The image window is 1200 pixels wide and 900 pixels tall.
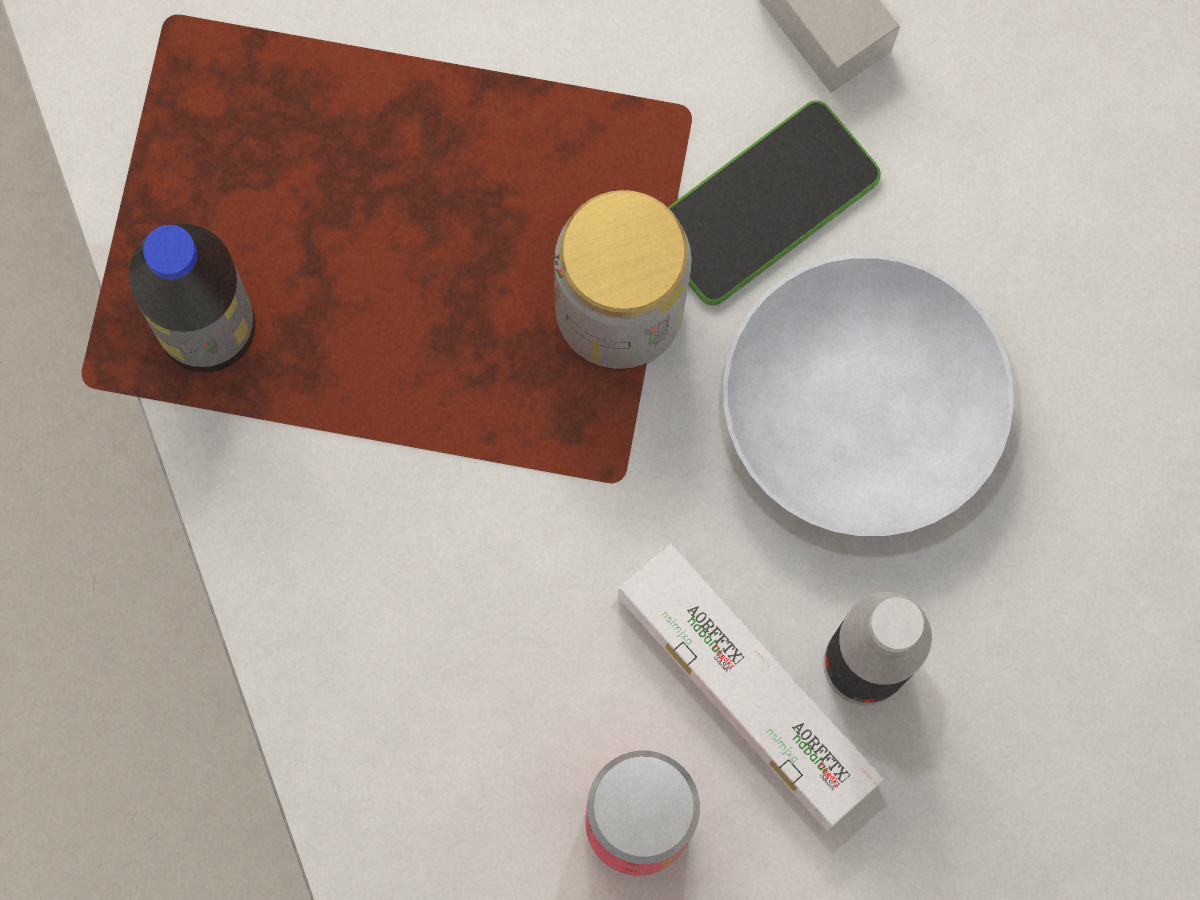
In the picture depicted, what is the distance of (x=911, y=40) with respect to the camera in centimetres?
179.2

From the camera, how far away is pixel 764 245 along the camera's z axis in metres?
1.750

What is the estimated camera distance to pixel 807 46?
5.792 ft

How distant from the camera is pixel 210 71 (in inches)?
70.06

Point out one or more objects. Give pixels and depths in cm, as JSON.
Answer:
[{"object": "jar", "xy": [621, 279], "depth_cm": 161.5}, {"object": "bowl", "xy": [868, 394], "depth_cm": 173.5}]

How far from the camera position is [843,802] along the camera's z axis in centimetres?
164.6

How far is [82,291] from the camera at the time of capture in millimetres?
2525

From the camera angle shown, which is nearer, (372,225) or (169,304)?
(169,304)

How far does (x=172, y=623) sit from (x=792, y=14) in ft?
3.224

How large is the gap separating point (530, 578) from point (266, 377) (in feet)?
0.710

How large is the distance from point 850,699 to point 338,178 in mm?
478

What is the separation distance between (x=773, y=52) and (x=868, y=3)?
77 millimetres

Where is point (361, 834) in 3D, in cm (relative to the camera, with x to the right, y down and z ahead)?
(-14.9, 24.1, 167.4)

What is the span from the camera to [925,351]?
68.41 inches

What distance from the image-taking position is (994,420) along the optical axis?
1.703 meters

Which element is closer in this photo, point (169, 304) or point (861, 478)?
point (169, 304)

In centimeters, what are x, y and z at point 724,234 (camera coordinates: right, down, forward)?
(8.2, -14.1, 175.2)
